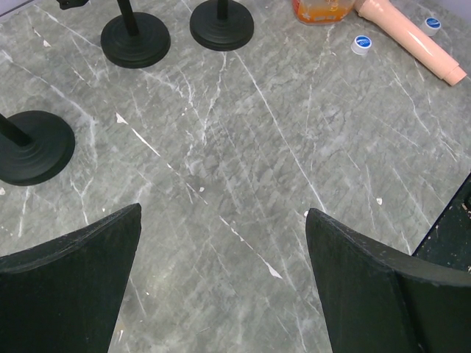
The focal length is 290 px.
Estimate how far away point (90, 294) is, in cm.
9.8
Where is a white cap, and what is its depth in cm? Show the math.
Location: (362, 43)
Opposite edges: (357, 53), (366, 36)
Size in pixels = sqrt((366 - 357)^2 + (53 - 36)^2) = 19 px
Actual size: about 3.4 cm
Distance from the camera = focal length * actual size / size in pixels = 290 * 3.4 / 19 = 51.9 cm
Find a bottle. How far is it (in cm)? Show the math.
Location: (311, 11)
Opposite edges: (294, 12), (349, 12)
Size in pixels = 349 - 294 = 55 px
Actual size: about 9.3 cm
Distance from the camera = focal length * actual size / size in pixels = 290 * 9.3 / 55 = 49.0 cm
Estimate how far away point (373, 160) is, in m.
0.417
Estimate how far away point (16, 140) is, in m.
0.360
